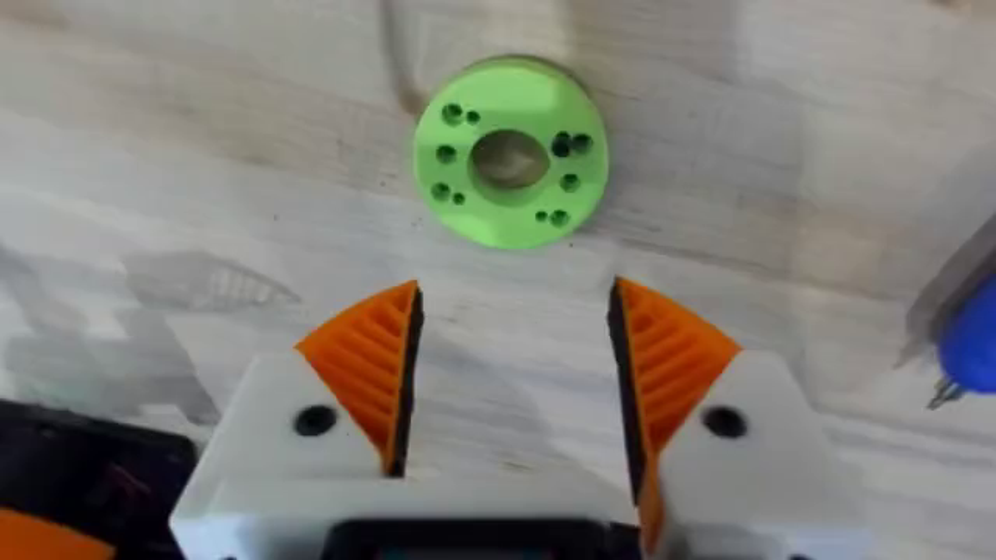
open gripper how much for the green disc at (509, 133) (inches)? about 3.4 in
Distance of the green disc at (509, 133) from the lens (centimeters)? about 26.6 cm
